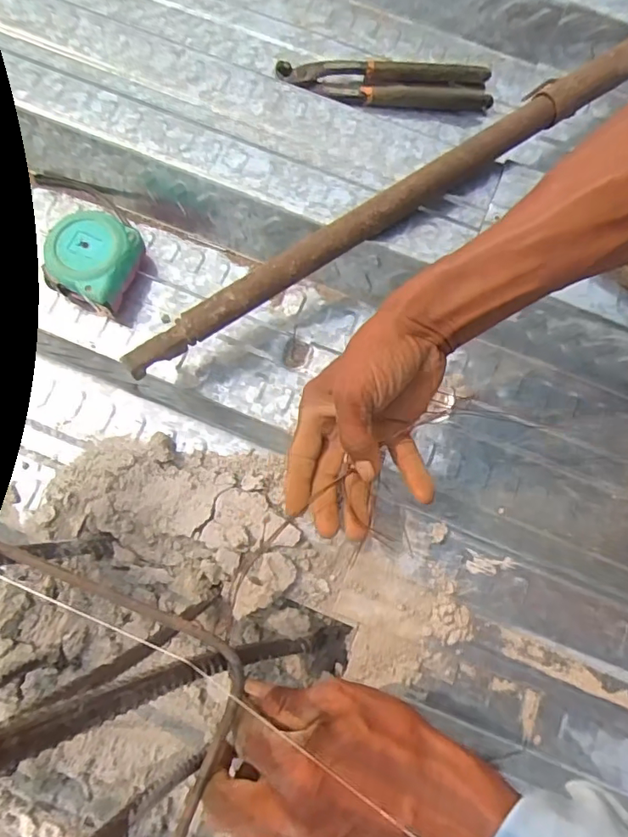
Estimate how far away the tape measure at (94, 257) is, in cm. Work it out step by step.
Endpoints: (47, 234), (134, 278)
Actual size: about 8.9 cm
Apparent size = sqrt((134 - 47)^2 + (278 - 234)^2) = 97 px
Focal length: about 530 px
Distance from the camera = focal length * actual size / apparent size = 530 * 8.9 / 97 = 48.6 cm
